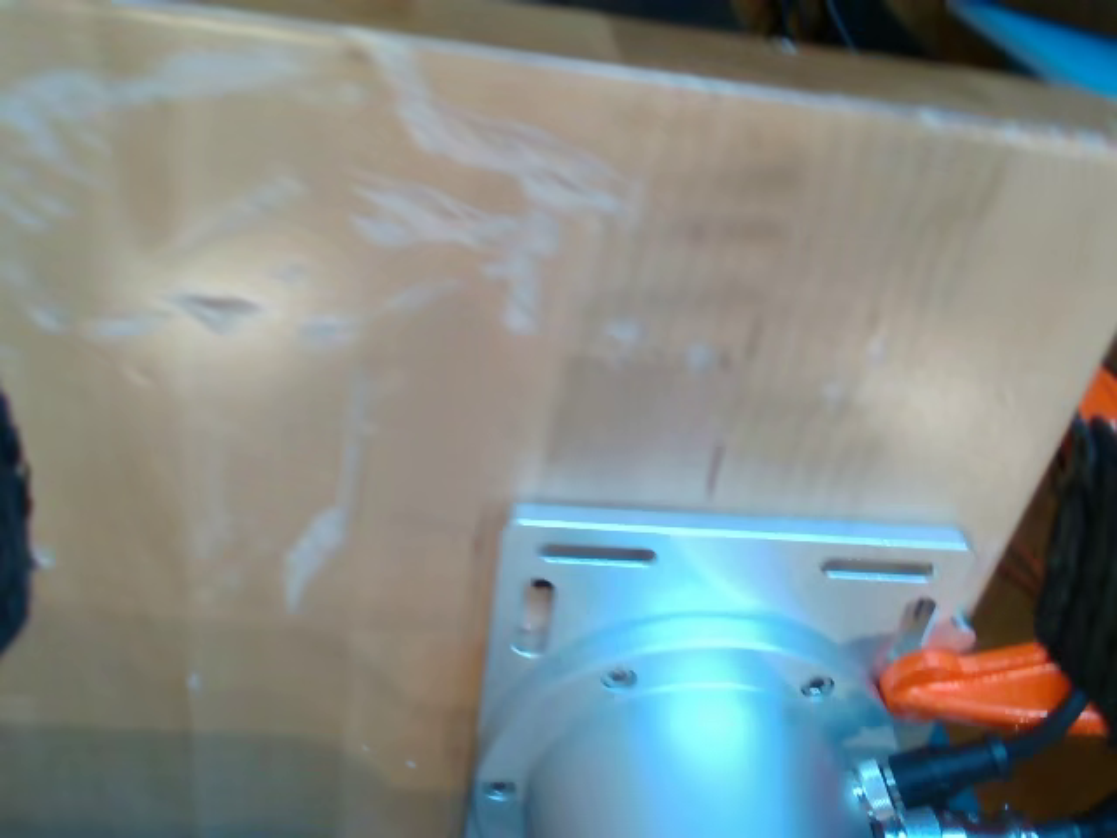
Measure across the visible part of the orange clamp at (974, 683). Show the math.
Real size ≈ 1.8 cm
Endpoints: (972, 655), (977, 723)
Size in pixels = √((977 − 972)² + (723 − 655)²) = 68 px
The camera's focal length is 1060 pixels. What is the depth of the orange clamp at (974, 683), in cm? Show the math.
Distance from the camera = focal length × real size ÷ size in pixels = 1060 × 1.8 ÷ 68 = 28.1 cm
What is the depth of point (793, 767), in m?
0.28
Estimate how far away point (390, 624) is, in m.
0.29
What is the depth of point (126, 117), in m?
0.21
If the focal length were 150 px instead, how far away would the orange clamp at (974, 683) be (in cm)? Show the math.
Distance from the camera = focal length × real size ÷ size in pixels = 150 × 1.8 ÷ 68 = 4.0 cm
